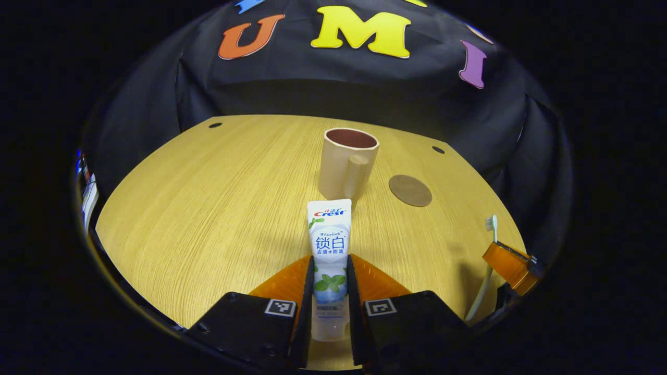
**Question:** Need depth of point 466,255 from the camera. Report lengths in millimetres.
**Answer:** It's about 188 millimetres away.

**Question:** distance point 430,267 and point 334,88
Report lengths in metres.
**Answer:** About 0.623 metres, straight-line.

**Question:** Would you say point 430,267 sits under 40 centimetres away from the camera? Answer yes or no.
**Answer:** Yes.

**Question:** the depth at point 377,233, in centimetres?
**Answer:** Estimated at 21.5 centimetres.

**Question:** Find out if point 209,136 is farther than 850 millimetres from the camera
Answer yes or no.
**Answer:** No.

